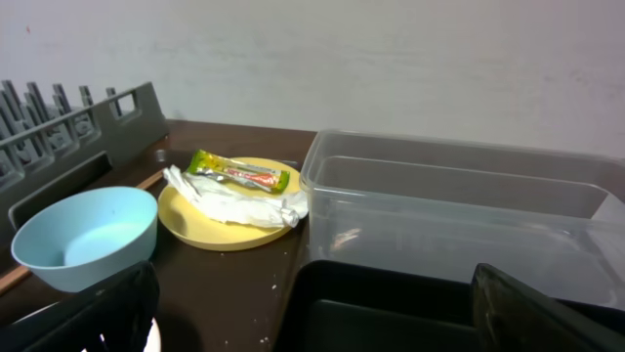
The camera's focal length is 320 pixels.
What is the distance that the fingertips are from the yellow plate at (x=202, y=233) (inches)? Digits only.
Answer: 11.5
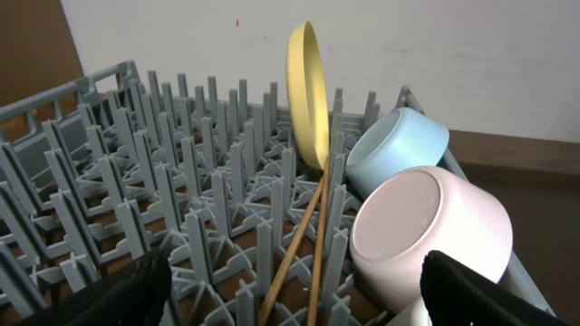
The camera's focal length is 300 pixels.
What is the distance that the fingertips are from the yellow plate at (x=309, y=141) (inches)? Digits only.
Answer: 9.0
